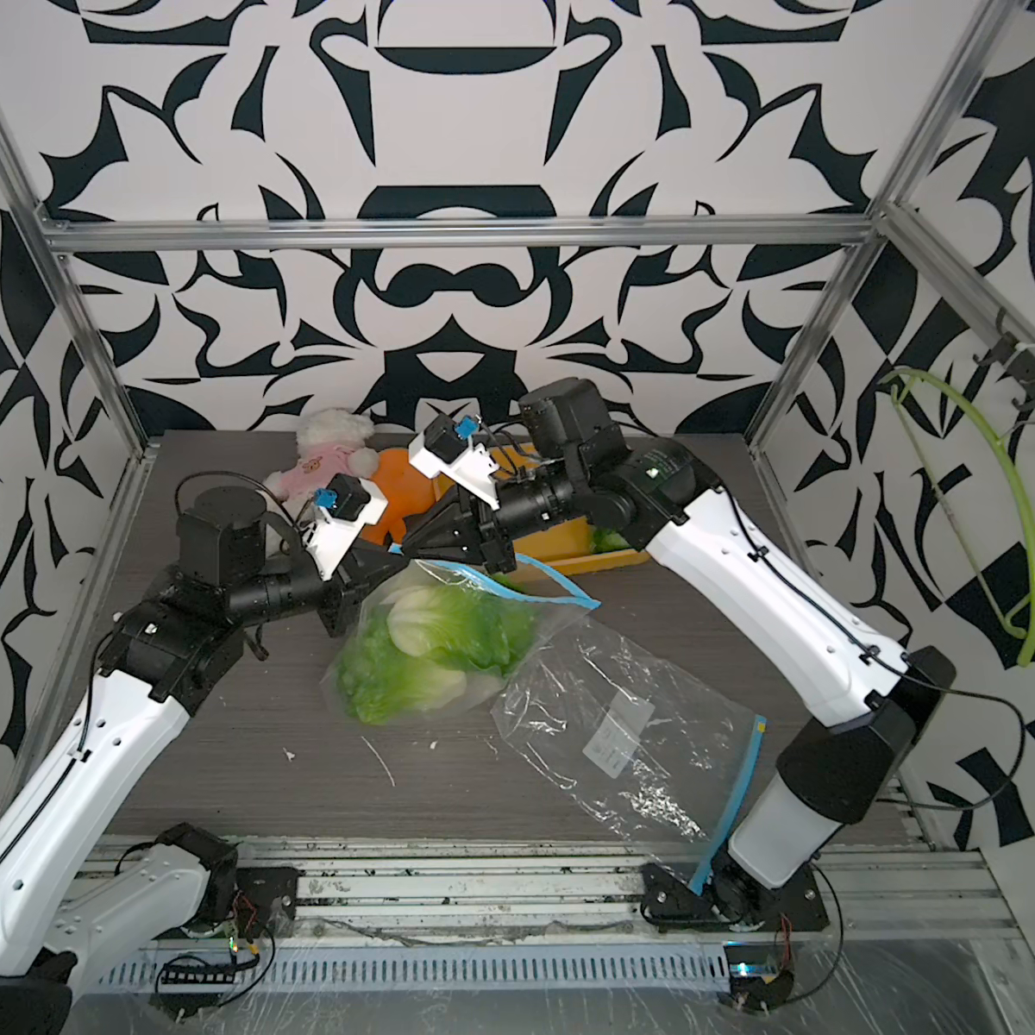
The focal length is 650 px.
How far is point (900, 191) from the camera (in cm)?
89.9
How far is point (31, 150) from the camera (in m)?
0.872
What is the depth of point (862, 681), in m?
0.439
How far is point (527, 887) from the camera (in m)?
0.766
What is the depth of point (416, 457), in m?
0.566
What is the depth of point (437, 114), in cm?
84.9
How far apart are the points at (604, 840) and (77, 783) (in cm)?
62.6
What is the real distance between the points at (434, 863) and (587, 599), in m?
0.368
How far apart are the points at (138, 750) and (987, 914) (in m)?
0.947
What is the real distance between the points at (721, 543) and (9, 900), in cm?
52.1
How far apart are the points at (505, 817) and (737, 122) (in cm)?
94.8
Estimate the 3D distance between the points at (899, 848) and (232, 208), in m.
1.209
